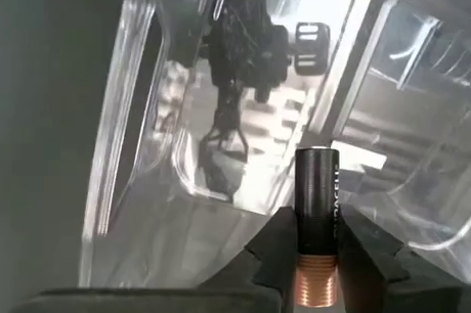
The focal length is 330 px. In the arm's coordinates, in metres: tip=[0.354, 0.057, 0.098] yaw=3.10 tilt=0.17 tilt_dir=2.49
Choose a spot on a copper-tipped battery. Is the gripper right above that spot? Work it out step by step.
Copper-tipped battery: at (317, 159)
Going straight down, the gripper lands at: (309, 220)
Gap right in the image ≈ 0.000 m
Gap up in the image ≈ 0.025 m
Image right, in the arm's axes = (cos(yaw), sin(yaw)) = (cos(3.10), sin(3.10)) = (-0.999, 0.042)
Image up, in the arm's axes = (-sin(yaw), cos(yaw)) = (-0.042, -0.999)
Move = gap right · image right + gap up · image up = 0.000 · (-0.999, 0.042) + 0.025 · (-0.042, -0.999) = (-0.001, -0.025) m
New position = tip + move = (0.354, 0.057) + (-0.001, -0.025) = (0.353, 0.032) m
Length of the move = √((-0.001)² + (-0.025)²) = 0.025 m
Lined up (within 0.02 m)? 0.025 ≥ 0.02, so no
